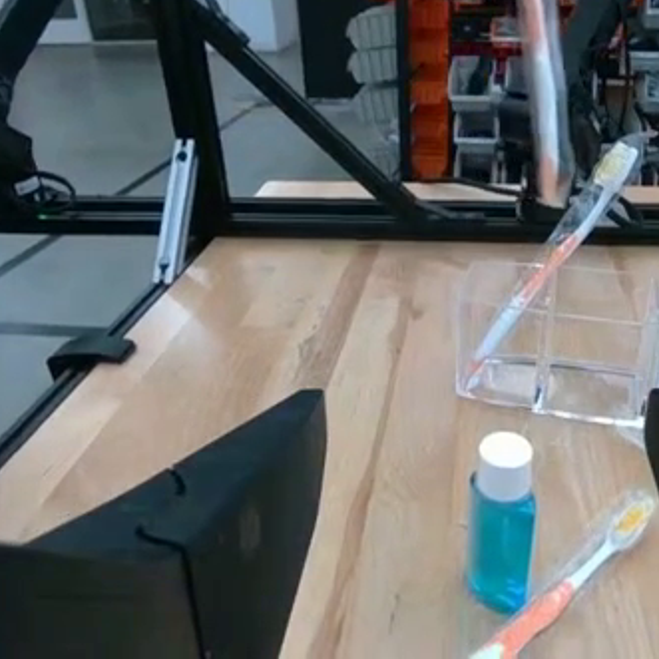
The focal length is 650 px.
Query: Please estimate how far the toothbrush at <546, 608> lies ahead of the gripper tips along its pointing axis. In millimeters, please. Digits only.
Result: 130
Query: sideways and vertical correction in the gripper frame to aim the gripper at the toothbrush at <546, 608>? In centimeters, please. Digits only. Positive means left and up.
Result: -4.5, -17.6
